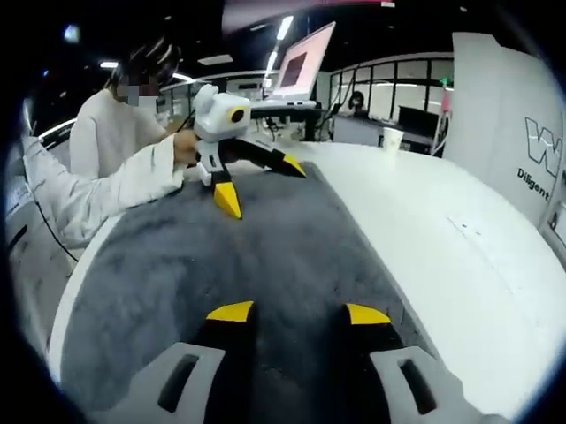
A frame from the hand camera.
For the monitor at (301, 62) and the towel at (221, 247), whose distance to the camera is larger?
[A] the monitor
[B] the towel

A

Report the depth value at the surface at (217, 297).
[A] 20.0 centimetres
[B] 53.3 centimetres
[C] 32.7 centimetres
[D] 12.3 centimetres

D

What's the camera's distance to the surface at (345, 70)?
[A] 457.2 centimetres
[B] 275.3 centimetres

A

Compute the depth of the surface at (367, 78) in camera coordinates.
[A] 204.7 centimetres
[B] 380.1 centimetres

B

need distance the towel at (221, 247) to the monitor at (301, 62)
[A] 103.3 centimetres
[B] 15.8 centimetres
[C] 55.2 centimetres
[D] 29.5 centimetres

C

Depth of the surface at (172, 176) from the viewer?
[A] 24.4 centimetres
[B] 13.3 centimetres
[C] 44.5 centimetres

A

